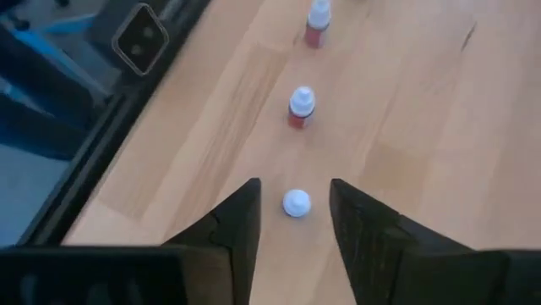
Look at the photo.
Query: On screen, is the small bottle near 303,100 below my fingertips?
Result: no
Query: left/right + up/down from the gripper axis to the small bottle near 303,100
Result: right: 0.5 inches; up: 0.9 inches
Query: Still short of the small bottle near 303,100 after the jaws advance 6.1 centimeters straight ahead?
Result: yes
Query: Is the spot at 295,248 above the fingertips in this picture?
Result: no
